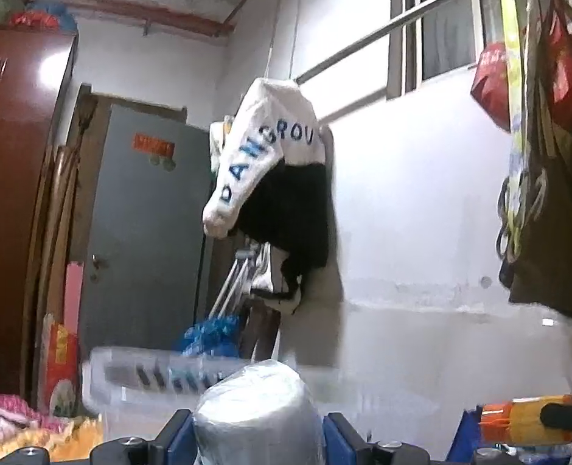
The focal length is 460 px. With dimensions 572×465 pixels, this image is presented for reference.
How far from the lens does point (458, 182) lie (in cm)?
114.2

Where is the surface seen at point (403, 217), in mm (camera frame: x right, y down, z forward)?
(345, -51, 1308)

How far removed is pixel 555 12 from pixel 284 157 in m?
1.035

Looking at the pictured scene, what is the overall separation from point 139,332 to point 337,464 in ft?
9.000

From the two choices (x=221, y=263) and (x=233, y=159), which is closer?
(x=233, y=159)

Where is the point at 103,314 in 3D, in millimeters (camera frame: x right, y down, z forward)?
(-1100, 472, 2551)

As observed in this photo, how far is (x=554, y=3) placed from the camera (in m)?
0.784

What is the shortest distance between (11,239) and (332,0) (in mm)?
1986

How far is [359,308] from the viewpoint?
1409 millimetres

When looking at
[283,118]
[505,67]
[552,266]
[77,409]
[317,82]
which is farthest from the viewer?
[77,409]

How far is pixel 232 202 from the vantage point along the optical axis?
1393 millimetres

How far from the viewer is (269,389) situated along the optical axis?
0.146m

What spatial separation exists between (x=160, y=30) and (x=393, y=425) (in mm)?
3411

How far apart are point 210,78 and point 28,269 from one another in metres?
1.907

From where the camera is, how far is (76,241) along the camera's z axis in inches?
102.24

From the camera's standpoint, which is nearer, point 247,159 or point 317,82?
point 247,159

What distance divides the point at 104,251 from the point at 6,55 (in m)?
1.362

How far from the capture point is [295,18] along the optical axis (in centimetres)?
225.7

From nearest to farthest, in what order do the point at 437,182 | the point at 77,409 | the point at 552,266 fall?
1. the point at 552,266
2. the point at 437,182
3. the point at 77,409

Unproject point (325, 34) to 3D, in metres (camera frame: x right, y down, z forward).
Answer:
(0.189, -0.917, 1.946)

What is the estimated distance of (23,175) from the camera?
2.127 m

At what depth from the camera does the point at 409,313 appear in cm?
121.0

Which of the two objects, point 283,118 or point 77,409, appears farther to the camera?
point 77,409
